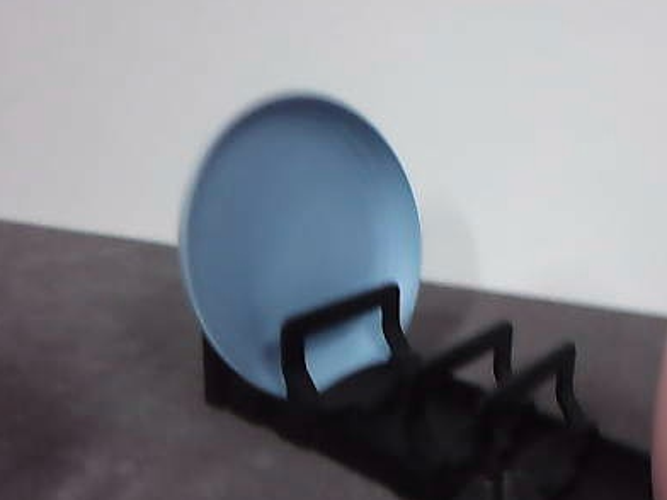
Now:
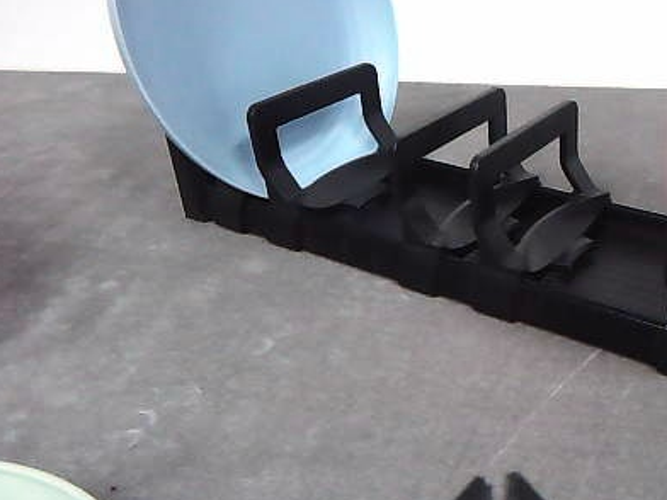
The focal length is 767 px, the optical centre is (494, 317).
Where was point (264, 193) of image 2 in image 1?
[283, 394]
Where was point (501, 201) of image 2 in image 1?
[498, 426]
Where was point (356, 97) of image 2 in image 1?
[377, 308]
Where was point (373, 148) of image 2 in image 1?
[386, 355]
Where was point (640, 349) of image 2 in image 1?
out of view
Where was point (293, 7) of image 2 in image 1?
[333, 228]
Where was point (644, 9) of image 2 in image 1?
[640, 245]
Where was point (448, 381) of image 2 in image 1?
out of view
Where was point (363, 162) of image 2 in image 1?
[376, 370]
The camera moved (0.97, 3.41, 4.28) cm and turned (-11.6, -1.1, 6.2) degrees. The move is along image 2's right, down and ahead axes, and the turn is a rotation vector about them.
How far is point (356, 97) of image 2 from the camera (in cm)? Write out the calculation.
In image 1: (377, 308)
Lens distortion: small
Corrected for the turn = (377, 308) rotated by (11.6, 1.1, -6.2) degrees = (381, 163)
Shift in y = 163 − 97 = 66 px
Pixels from centre = 163 − 317 = -154 px
Depth = (focal length × move down − pixels from centre × move ahead) / shift = (767 × 3.41 − (-154) × 4.28) / 66 = (2615.47 − (-659.12)) / 66 = 3274.59 / 66 = 49.6 cm
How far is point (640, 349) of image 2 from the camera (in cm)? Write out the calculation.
In image 1: out of view, so can't triangulate
Depth ≈ 34.9 cm
